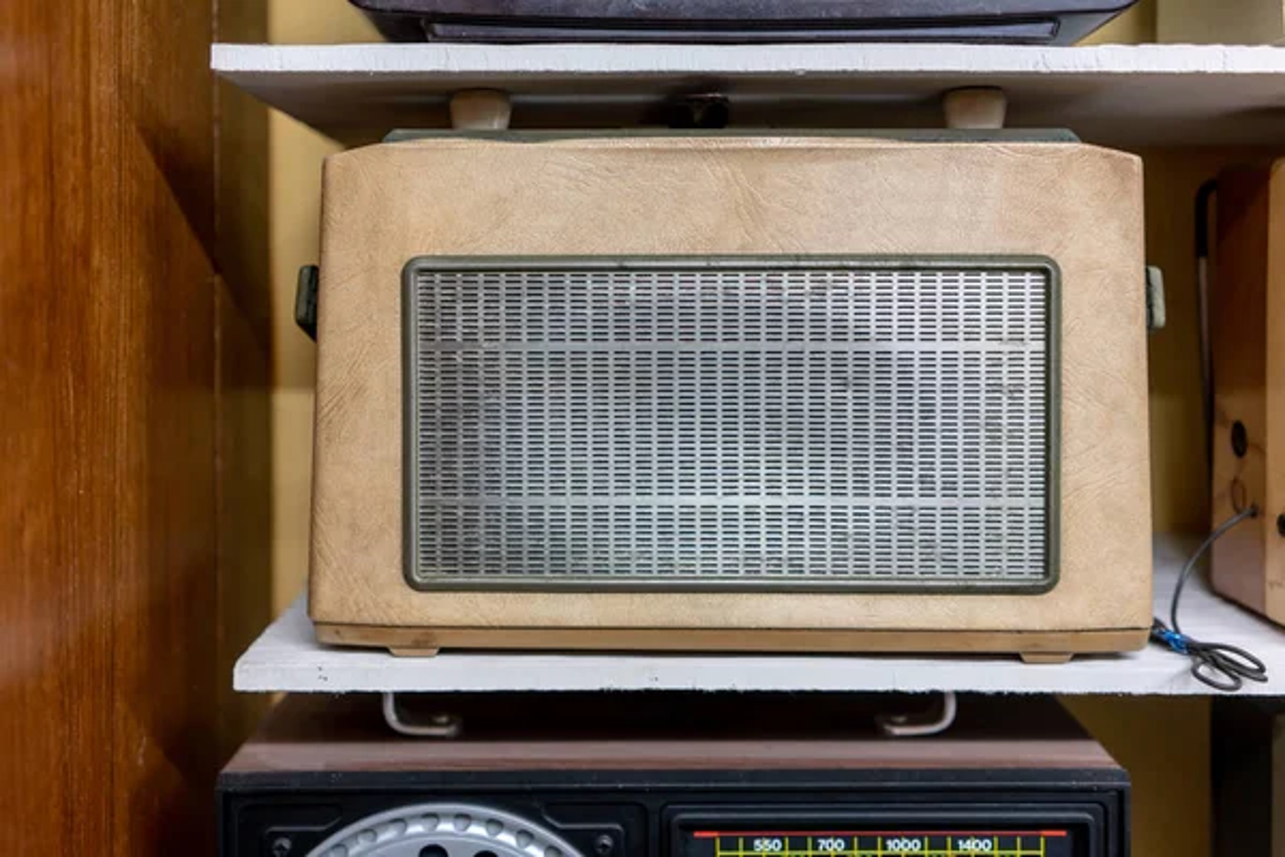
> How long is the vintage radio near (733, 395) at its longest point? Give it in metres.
Looks like 0.275 metres.
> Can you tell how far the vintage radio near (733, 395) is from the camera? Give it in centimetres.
About 58.6 centimetres.
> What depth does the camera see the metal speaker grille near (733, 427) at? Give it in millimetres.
The depth is 587 millimetres.
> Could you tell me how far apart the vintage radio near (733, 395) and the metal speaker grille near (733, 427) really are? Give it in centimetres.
Roughly 1.1 centimetres in a straight line.
